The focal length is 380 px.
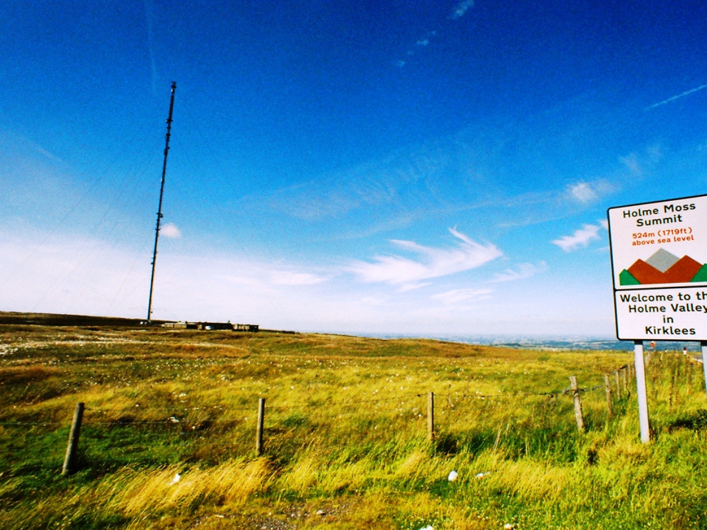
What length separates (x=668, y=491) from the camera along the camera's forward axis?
6036mm

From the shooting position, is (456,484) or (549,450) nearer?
(456,484)

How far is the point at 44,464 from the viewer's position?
8.79 m

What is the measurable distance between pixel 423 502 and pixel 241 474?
3584 mm

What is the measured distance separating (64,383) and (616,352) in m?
70.1

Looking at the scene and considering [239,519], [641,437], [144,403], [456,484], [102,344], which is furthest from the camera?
[102,344]

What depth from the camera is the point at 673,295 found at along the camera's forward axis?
893 cm

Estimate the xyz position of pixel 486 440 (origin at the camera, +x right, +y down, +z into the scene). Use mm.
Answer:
(3524, 4643, 9853)

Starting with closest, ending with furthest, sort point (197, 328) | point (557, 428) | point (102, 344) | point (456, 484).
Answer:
1. point (456, 484)
2. point (557, 428)
3. point (102, 344)
4. point (197, 328)

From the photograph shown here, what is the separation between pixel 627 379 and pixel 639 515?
49.2 ft

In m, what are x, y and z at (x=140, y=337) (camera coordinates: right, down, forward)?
(-25.98, 8.94, 47.17)

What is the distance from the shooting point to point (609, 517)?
5412mm

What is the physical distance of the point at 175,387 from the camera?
1824 centimetres

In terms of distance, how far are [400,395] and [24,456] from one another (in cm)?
1277

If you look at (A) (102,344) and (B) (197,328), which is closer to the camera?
(A) (102,344)

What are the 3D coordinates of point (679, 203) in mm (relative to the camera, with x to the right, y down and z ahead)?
(8091, -1504, 9092)

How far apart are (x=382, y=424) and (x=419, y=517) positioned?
5.99 metres

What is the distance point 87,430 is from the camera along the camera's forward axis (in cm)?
1160

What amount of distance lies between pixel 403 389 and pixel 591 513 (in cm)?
1350

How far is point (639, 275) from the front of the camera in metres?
9.36

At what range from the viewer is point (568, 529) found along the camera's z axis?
16.8ft

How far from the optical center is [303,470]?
790 centimetres

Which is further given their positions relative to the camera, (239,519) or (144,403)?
(144,403)
